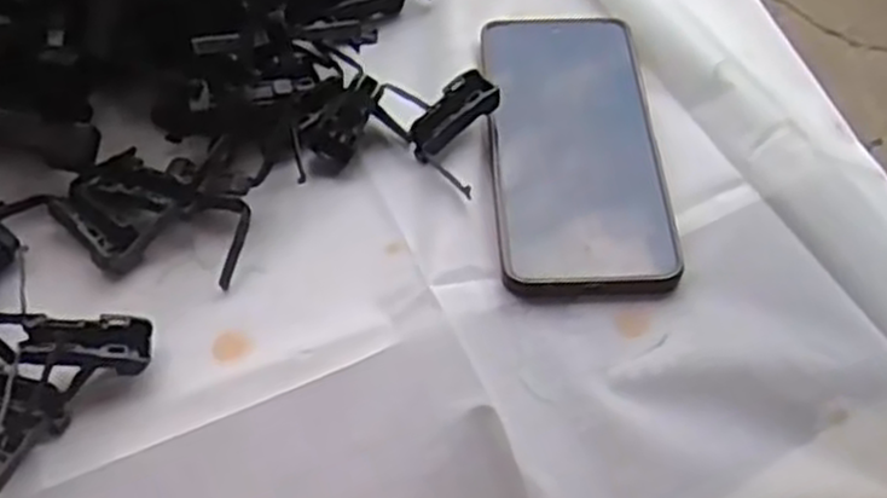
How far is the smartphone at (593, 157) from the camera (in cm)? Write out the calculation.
Edge pixels: (569, 19), (593, 294)
Physical size parallel to the image plane ≈ 13.3 cm
Apparent size = √((593 − 569)² + (294 − 19)²) = 276 px
Focal length ≈ 930 px
Distance = focal length × physical size ÷ apparent size = 930 × 13.3 ÷ 276 = 44.8 cm
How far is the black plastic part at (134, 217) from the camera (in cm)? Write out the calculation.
Edge pixels: (46, 203), (244, 242)
Physical size parallel to the image plane ≈ 8.7 cm
Apparent size = √((244 − 46)² + (242 − 203)²) = 202 px
Distance = focal length × physical size ÷ apparent size = 930 × 8.7 ÷ 202 = 40.1 cm
